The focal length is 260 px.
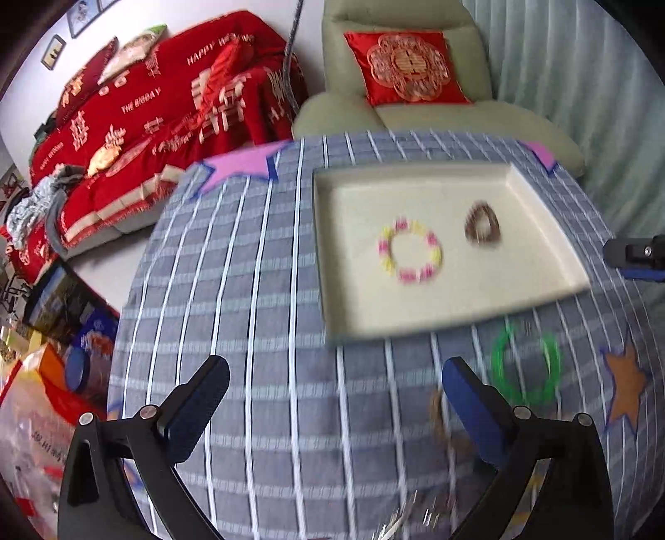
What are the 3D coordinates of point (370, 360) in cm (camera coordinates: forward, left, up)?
(19.7, -2.8, -6.1)

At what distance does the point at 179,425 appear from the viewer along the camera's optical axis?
61 mm

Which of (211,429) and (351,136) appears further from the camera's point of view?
(351,136)

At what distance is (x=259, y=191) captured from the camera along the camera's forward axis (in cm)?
32.7

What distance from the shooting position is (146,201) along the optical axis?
0.798m

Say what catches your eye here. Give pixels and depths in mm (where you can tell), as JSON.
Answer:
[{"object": "green bangle", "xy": [526, 366]}, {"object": "red blanket", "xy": [166, 116], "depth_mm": 934}, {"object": "green armchair", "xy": [416, 112], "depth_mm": 675}, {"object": "pink-and-yellow bead bracelet", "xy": [410, 256]}, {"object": "brown bead bracelet", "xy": [482, 222]}, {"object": "cream tray", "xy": [533, 197], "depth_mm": 251}]

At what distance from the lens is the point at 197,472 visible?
0.152 metres

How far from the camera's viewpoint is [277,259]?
26.1cm

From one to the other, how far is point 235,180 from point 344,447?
0.376 meters

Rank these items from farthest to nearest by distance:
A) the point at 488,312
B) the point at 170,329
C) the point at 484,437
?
the point at 170,329 → the point at 488,312 → the point at 484,437

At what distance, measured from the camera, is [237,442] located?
16.9 cm

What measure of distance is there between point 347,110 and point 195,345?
0.686 m

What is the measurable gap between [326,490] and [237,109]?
2.880 ft

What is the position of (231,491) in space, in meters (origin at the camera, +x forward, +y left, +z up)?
(0.145, 0.085, -0.169)

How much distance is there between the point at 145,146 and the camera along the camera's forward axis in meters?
0.754

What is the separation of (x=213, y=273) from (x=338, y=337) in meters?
0.156

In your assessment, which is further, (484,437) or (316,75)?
(316,75)

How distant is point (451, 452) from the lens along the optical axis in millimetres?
150
